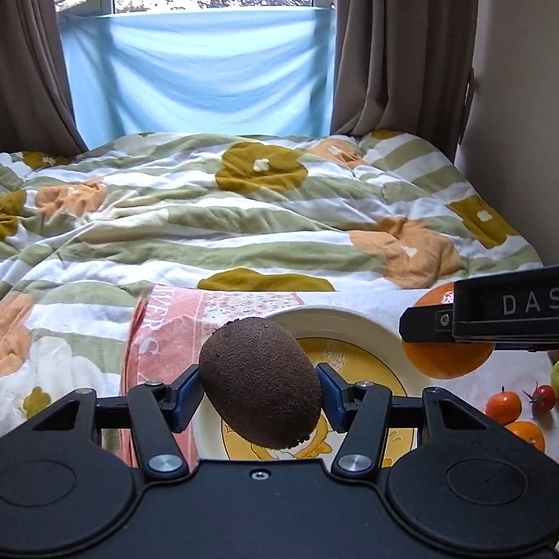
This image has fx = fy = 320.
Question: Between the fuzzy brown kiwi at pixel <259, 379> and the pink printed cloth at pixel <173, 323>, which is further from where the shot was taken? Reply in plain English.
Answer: Between the pink printed cloth at pixel <173, 323> and the fuzzy brown kiwi at pixel <259, 379>, the object deeper in the scene is the pink printed cloth.

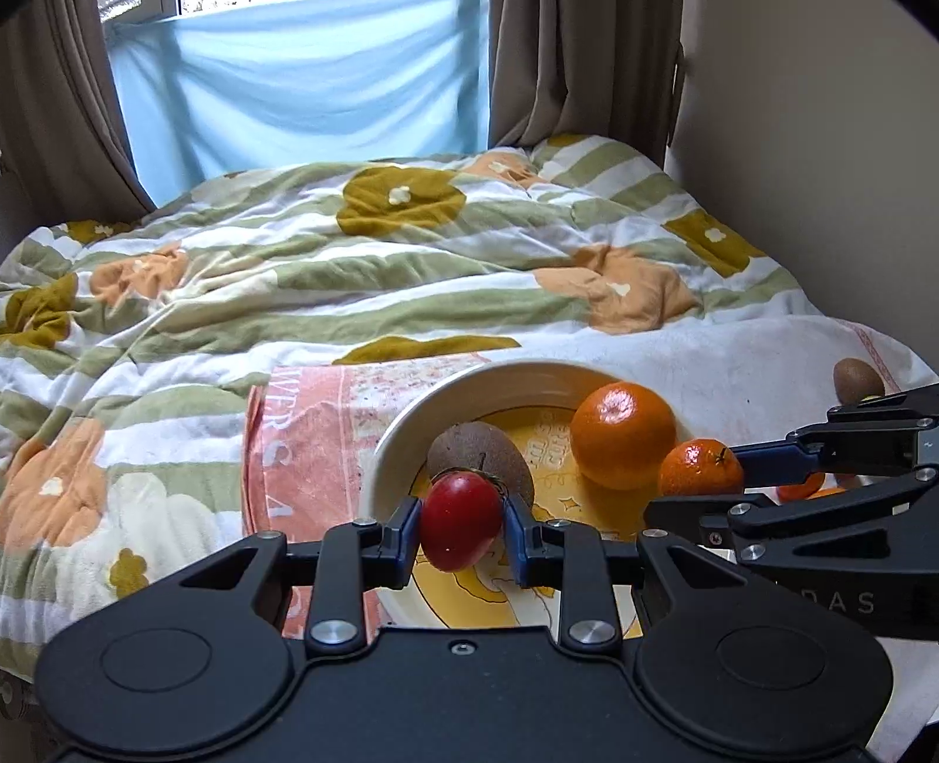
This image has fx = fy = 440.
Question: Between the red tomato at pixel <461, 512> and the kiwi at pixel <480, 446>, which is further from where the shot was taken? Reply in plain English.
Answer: Between the kiwi at pixel <480, 446> and the red tomato at pixel <461, 512>, the object deeper in the scene is the kiwi.

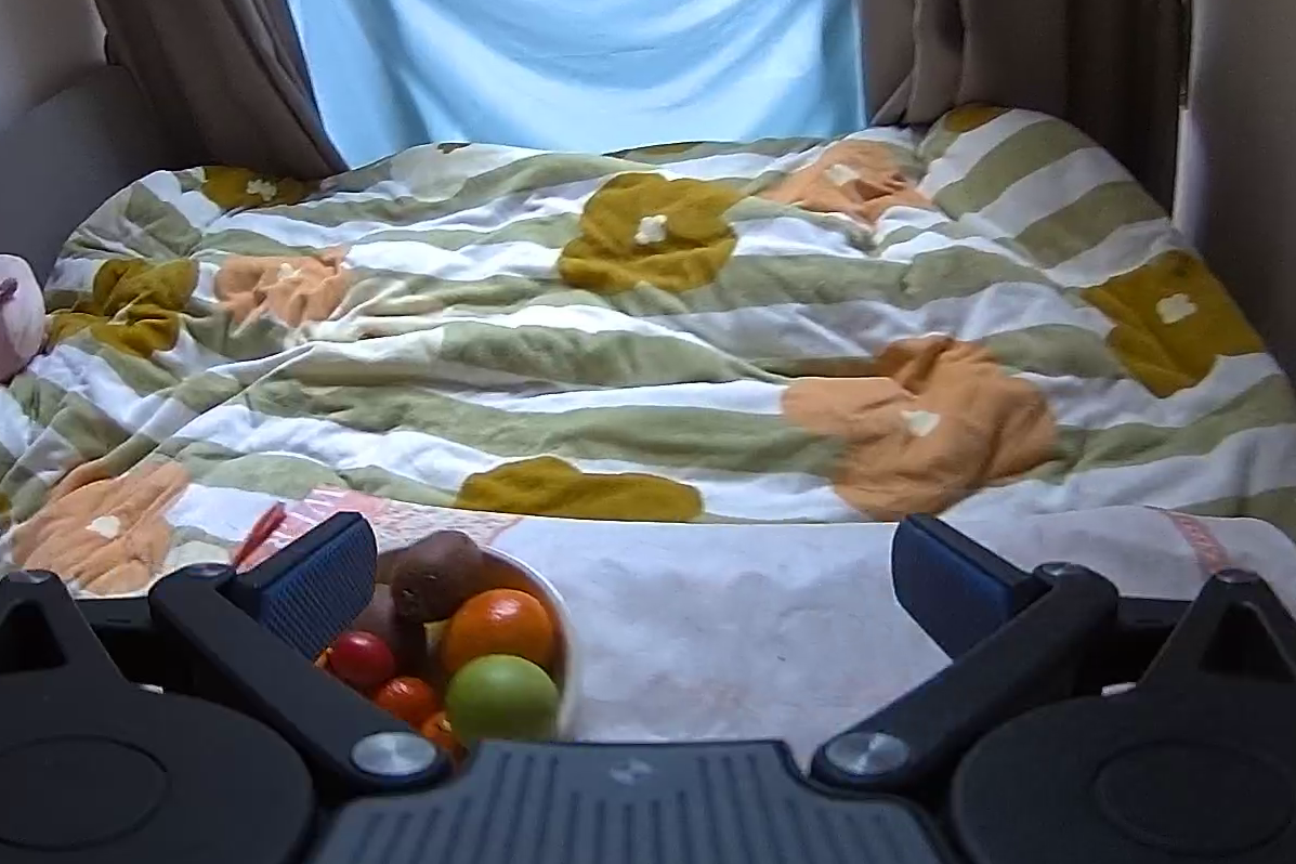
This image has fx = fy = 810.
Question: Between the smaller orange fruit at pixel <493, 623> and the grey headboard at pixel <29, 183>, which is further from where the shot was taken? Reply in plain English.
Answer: Between the grey headboard at pixel <29, 183> and the smaller orange fruit at pixel <493, 623>, the object deeper in the scene is the grey headboard.

